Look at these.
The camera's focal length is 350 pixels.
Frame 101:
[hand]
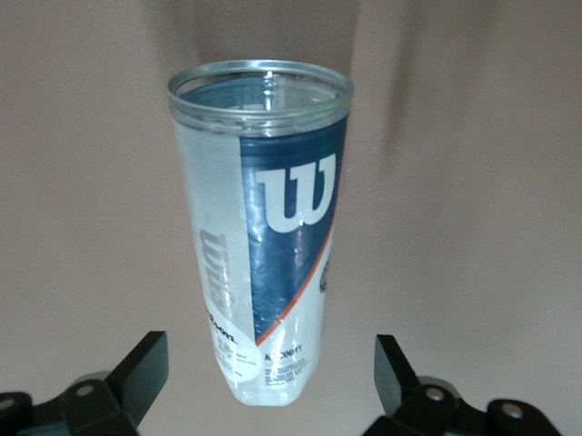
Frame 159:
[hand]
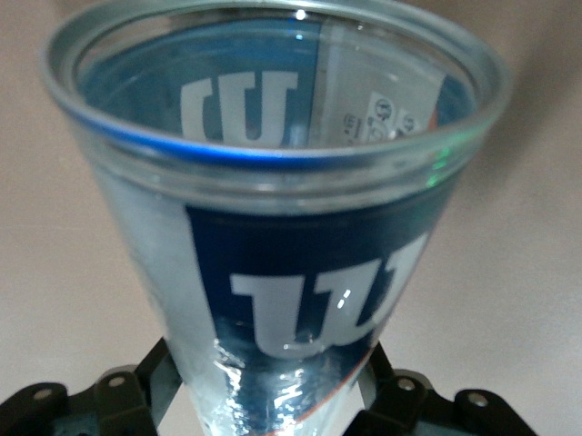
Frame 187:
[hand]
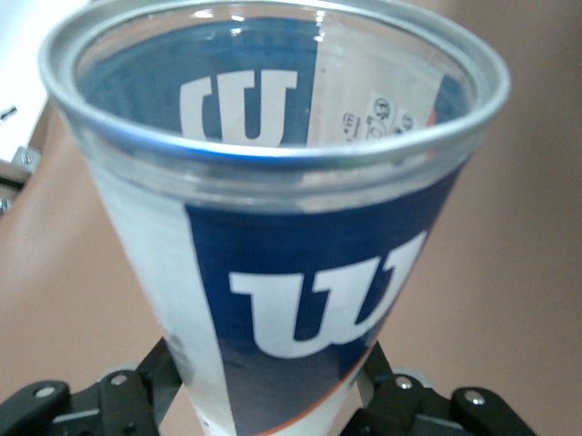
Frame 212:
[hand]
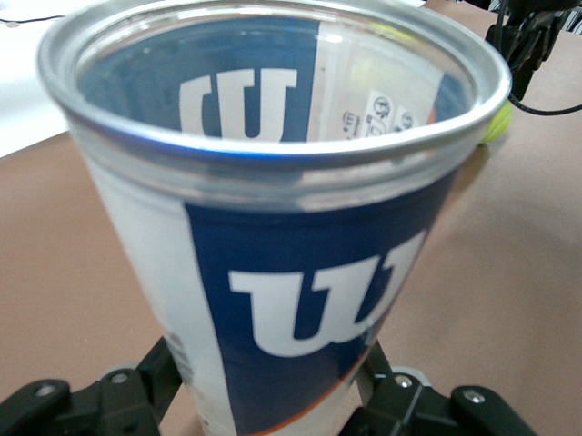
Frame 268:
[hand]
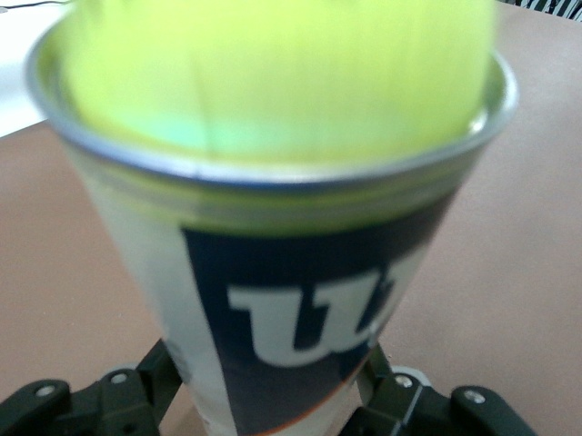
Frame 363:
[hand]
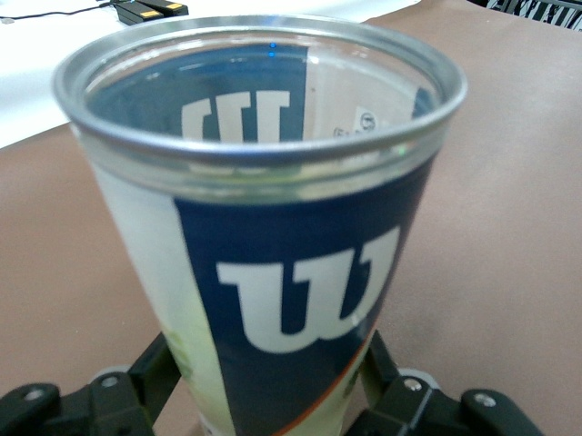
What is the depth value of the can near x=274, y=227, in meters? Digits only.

0.075

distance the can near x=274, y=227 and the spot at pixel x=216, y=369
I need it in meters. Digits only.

0.056

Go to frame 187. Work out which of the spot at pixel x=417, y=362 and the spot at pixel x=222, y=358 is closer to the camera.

spot at pixel x=222, y=358

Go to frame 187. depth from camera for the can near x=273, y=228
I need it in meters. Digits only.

0.059

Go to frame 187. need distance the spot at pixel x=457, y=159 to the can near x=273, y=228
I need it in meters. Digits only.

0.041

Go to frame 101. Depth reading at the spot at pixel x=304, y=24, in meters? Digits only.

0.165

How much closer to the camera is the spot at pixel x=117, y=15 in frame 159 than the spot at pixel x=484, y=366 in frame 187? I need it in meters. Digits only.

0.194

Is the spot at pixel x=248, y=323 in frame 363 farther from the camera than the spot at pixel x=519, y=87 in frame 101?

no

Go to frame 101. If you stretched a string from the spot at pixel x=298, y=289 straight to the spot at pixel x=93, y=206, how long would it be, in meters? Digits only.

0.153

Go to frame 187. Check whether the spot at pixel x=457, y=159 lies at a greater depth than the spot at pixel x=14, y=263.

no

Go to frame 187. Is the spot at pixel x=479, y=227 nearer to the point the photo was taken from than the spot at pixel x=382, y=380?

no

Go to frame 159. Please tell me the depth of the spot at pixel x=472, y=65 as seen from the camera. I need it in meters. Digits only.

0.099

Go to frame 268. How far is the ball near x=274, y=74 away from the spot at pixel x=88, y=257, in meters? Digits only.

0.230

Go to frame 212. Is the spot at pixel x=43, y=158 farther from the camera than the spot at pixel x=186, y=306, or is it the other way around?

spot at pixel x=43, y=158

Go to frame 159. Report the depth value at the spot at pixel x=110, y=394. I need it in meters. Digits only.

0.103

